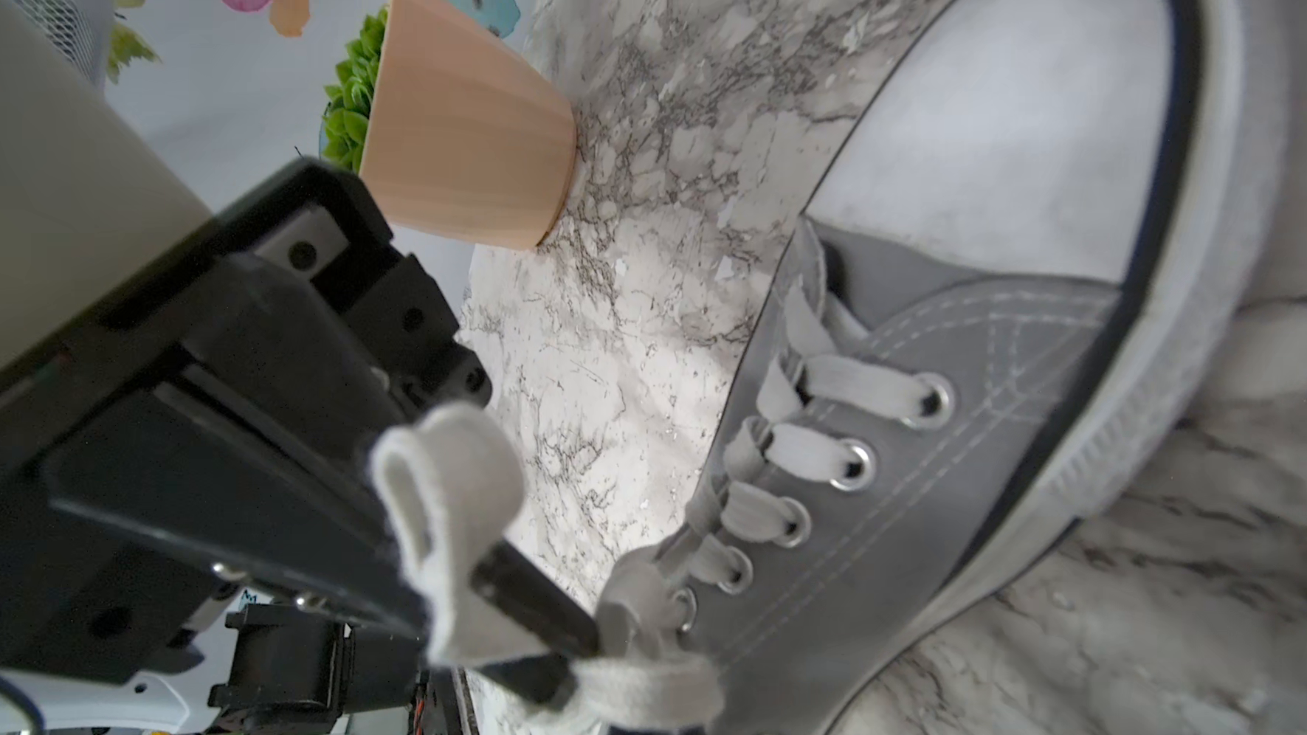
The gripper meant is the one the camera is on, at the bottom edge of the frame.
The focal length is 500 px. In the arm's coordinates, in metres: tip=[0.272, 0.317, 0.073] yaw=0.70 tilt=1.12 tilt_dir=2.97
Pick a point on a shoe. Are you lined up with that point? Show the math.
Shoe: pixel (1018, 260)
Going straight down, the gripper lands at: (720, 707)
Gap right in the image ≈ 0.066 m
Gap up in the image ≈ 0.069 m
Image right, in the arm's axes = (cos(yaw), sin(yaw)) = (cos(0.70), sin(0.70)) = (0.765, 0.644)
Image up, in the arm's axes = (-sin(yaw), cos(yaw)) = (-0.644, 0.765)
Move = gap right × image right + gap up × image up = 0.066 × (0.765, 0.644) + 0.069 × (-0.644, 0.765) = (0.006, 0.095) m
Target = tip + move = (0.272, 0.317) + (0.006, 0.095) = (0.278, 0.412) m
Length of the move = √(0.006² + 0.095²) = 0.095 m
Lined up (within 0.02 m)? 0.095 ≥ 0.02, so no
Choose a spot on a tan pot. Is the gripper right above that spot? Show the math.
Tan pot: pixel (472, 133)
Going straight down, the gripper lands at: (720, 707)
Gap right in the image ≈ -0.167 m
Gap up in the image ≈ 0.272 m
Image right, in the arm's axes = (cos(yaw), sin(yaw)) = (cos(0.70), sin(0.70)) = (0.765, 0.644)
Image up, in the arm's axes = (-sin(yaw), cos(yaw)) = (-0.644, 0.765)
Move = gap right × image right + gap up × image up = -0.167 × (0.765, 0.644) + 0.272 × (-0.644, 0.765) = (-0.303, 0.101) m
Target = tip + move = (0.272, 0.317) + (-0.303, 0.101) = (-0.031, 0.418) m
Length of the move = √((-0.303)² + 0.101²) = 0.319 m
Lined up (within 0.02 m)? 0.319 ≥ 0.02, so no
